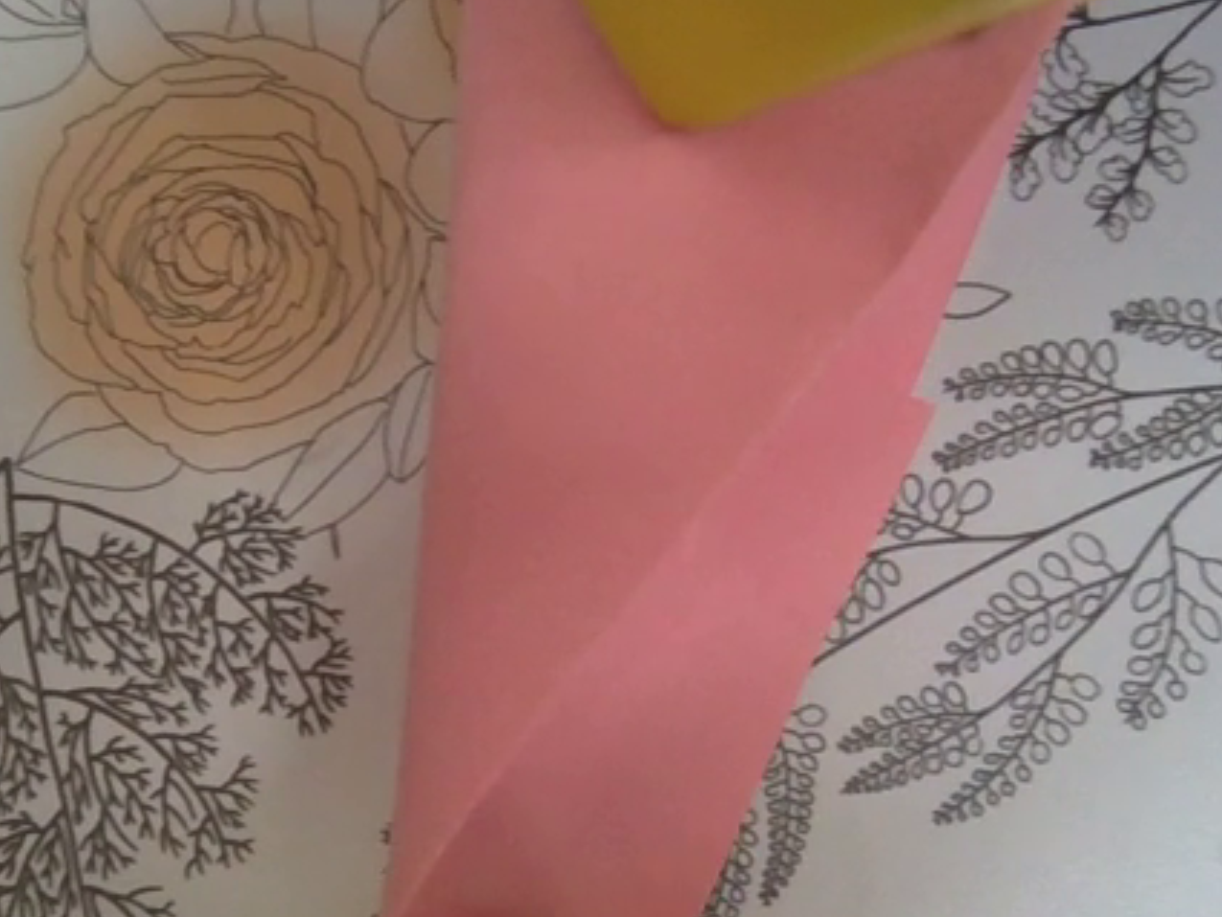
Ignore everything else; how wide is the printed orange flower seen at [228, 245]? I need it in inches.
1.5 inches

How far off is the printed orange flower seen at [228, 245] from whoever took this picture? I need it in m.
0.107 metres

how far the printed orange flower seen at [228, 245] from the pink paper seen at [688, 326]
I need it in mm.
55 millimetres

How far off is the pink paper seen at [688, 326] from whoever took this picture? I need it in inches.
2.8 inches

